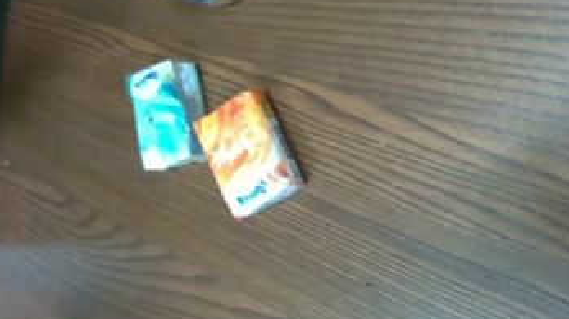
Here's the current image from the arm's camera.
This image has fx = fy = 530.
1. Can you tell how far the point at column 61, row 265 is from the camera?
526 millimetres
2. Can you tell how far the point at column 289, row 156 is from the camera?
356 millimetres
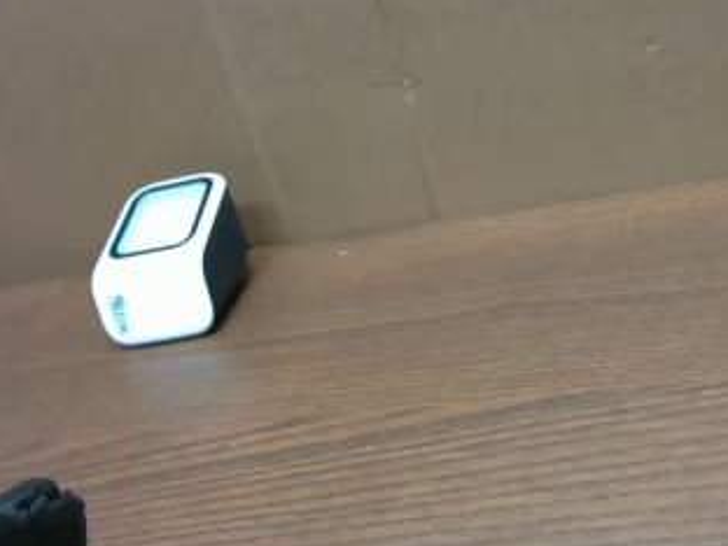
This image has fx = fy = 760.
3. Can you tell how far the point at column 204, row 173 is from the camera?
642 millimetres
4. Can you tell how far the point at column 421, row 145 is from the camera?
628 millimetres
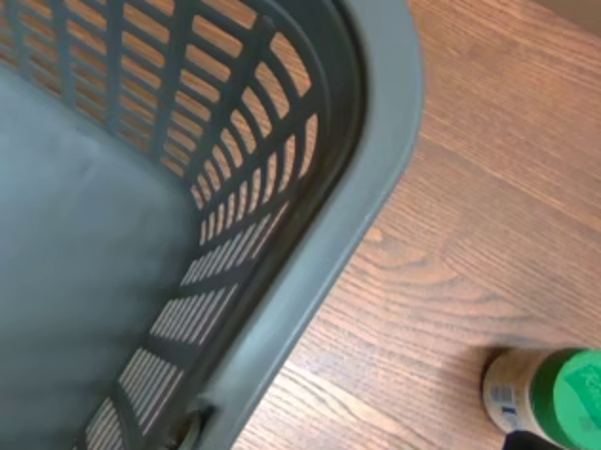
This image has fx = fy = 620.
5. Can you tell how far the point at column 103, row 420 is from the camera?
345 millimetres
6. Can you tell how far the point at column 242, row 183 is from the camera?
331 millimetres
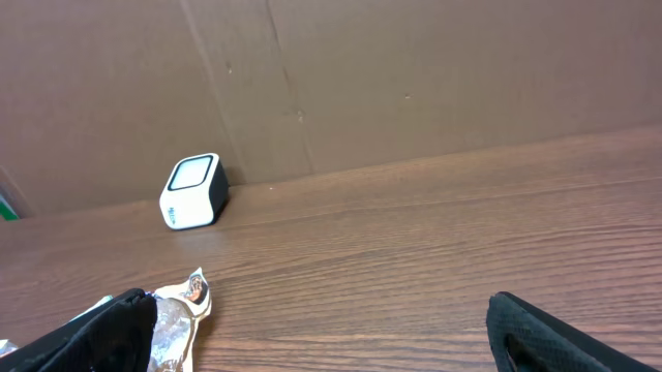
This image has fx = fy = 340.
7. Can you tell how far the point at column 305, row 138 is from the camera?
631 millimetres
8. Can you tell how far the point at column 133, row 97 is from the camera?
654 millimetres
